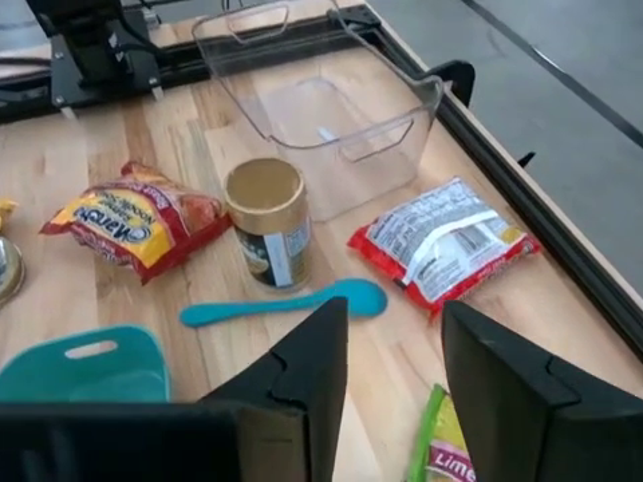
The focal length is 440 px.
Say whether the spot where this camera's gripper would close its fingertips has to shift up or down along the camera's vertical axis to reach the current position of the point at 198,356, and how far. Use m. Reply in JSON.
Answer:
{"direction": "down", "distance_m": 0.075}

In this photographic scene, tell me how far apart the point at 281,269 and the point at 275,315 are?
0.046 metres

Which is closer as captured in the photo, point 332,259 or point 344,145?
point 344,145

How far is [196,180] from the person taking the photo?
1.597ft

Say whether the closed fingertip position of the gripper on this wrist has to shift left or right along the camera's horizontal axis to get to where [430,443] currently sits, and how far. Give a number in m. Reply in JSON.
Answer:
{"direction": "right", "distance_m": 0.055}

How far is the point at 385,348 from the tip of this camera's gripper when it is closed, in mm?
259

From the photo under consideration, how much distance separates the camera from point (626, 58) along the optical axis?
220.7cm

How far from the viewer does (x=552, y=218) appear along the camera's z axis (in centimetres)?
40.6

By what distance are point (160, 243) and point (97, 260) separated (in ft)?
0.286

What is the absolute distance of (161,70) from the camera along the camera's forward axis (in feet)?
1.950

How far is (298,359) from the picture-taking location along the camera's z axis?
0.071 metres

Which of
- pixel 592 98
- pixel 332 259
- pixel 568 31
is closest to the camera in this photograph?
pixel 332 259

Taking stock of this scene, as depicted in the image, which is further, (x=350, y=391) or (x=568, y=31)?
(x=568, y=31)

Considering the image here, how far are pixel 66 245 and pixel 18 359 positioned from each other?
0.160 metres

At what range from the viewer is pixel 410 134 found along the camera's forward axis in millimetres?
404

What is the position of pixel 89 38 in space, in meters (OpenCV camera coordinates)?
(-0.269, -0.236, 0.526)

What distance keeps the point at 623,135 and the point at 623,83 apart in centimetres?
44.1

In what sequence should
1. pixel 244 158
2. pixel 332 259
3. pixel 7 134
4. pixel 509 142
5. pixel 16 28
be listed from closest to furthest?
pixel 332 259 → pixel 244 158 → pixel 7 134 → pixel 509 142 → pixel 16 28

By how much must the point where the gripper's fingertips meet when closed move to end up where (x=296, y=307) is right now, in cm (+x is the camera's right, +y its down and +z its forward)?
(-4.0, 3.8, 27.0)

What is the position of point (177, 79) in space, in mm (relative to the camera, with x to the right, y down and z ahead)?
(-189, -214, 591)

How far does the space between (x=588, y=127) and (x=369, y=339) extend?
1996 millimetres

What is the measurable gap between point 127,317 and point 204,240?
9.4 centimetres

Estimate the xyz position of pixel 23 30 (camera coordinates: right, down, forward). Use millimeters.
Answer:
(-1671, -1188, 2576)

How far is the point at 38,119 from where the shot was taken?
1.848ft

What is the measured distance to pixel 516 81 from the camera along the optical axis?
2.110 m

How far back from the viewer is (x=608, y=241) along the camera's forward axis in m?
1.481
